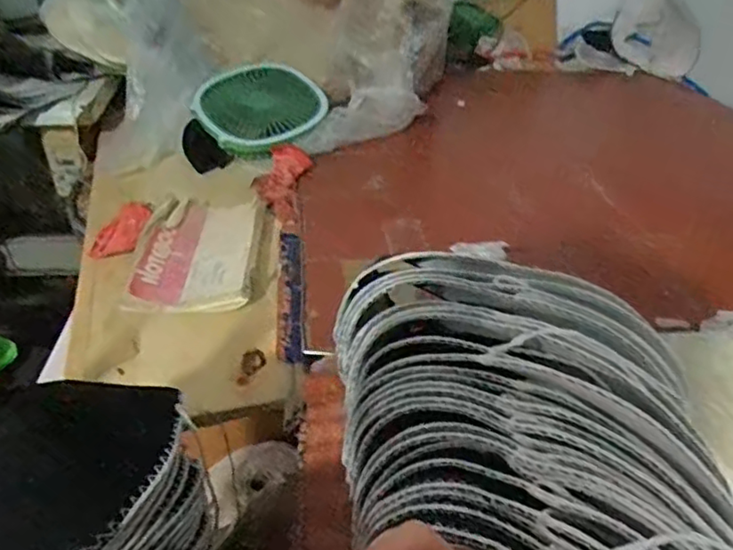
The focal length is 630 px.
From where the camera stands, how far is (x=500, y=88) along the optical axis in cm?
120.8

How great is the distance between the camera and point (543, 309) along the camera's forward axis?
41.3cm

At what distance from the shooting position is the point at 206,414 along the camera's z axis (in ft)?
1.882

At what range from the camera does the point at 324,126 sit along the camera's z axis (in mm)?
927

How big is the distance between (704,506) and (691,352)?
0.954 ft

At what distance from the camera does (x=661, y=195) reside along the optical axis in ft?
2.716

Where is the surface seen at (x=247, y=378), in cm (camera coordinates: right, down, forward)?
(-11.5, 10.0, 60.6)

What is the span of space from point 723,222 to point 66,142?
1048 millimetres

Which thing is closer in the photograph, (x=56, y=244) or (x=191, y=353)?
(x=191, y=353)

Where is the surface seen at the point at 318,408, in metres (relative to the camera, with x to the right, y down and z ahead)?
(-0.044, 0.121, 0.565)

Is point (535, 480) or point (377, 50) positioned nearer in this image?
point (535, 480)

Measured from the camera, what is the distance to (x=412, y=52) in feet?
3.244

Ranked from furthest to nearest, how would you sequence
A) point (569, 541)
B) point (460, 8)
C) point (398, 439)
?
point (460, 8) → point (398, 439) → point (569, 541)

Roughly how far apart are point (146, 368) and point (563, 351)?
0.465m

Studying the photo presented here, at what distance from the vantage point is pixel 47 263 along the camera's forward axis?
157.5 centimetres

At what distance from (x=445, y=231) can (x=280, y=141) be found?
0.296 m

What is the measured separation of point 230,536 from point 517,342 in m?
0.276

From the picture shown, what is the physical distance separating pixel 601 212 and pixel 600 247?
72 mm

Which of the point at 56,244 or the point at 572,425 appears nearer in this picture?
the point at 572,425

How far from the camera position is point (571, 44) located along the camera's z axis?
1.407 m

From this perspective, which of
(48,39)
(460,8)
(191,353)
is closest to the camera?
(191,353)

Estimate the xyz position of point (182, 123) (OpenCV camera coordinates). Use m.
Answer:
(-0.282, -0.232, 0.962)

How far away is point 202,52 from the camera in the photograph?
1064mm
